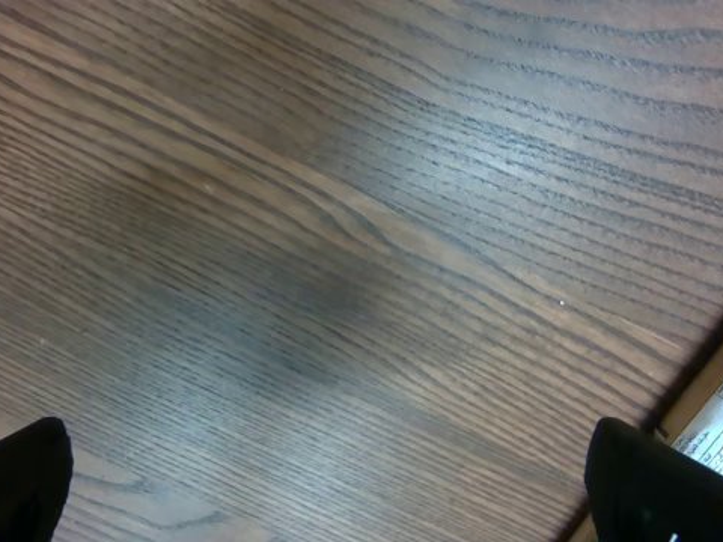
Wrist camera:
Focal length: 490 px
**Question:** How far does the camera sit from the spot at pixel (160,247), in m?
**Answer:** Approx. 0.192 meters.

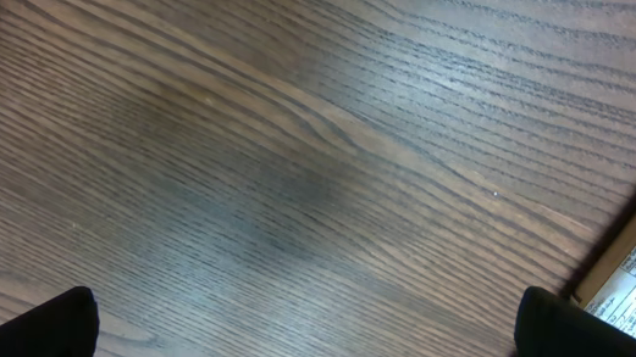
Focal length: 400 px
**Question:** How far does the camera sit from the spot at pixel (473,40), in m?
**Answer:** Approx. 0.182 meters.

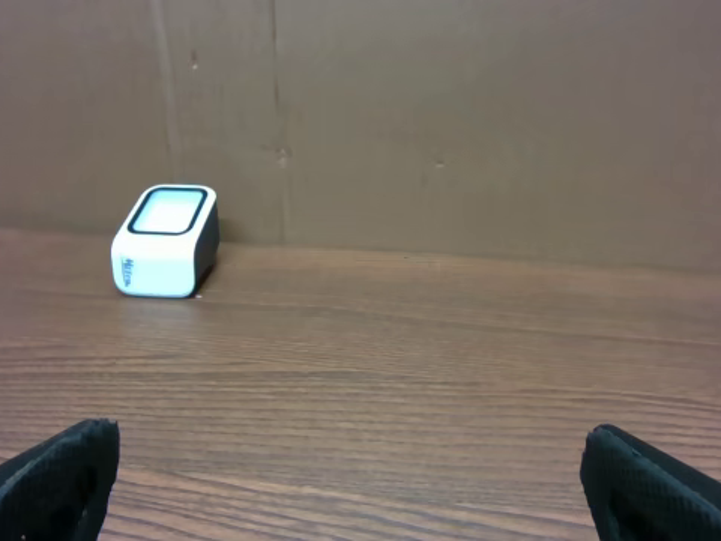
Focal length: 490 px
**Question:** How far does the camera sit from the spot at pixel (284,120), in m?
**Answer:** Approx. 0.580 meters.

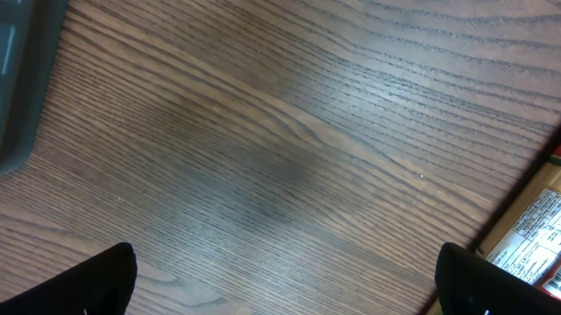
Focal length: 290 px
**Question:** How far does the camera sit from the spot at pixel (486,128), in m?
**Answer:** Approx. 0.188 meters.

